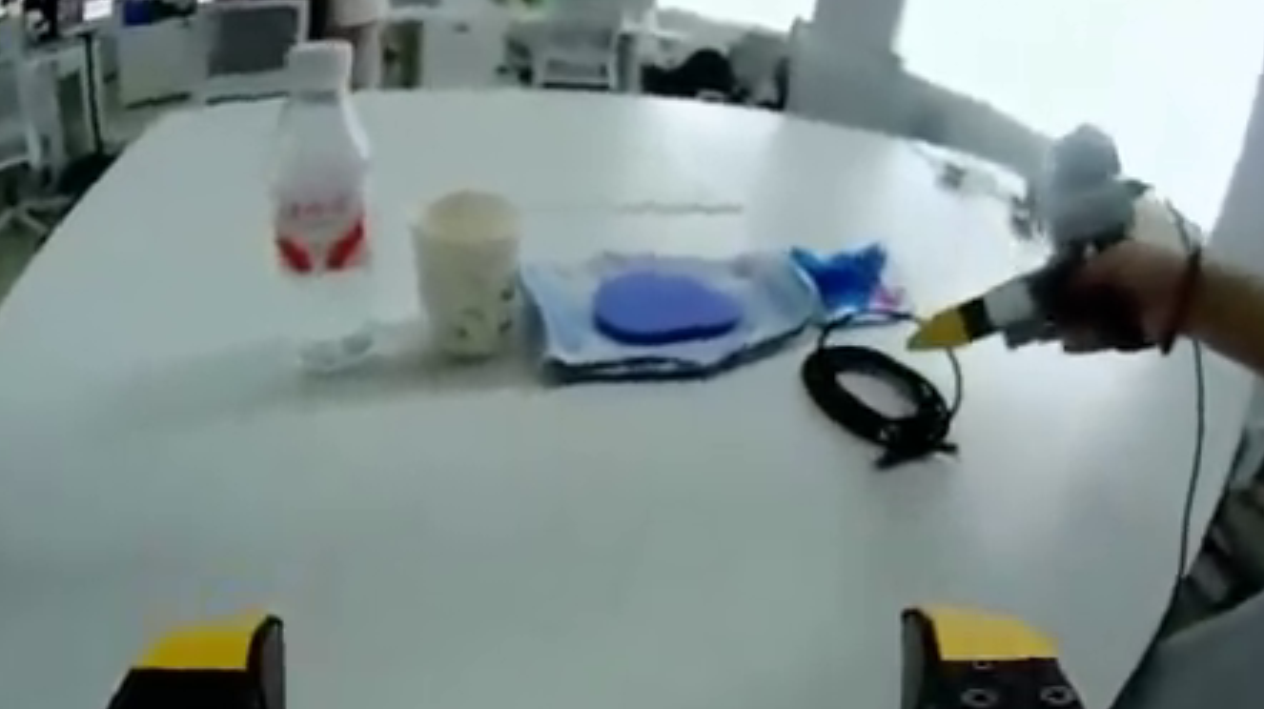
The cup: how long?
About 9.9 centimetres
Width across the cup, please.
About 5.3 centimetres
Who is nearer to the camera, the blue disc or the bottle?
The bottle
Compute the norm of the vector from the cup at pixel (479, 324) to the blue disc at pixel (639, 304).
About 11.9 centimetres
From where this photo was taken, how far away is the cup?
About 33.9 centimetres
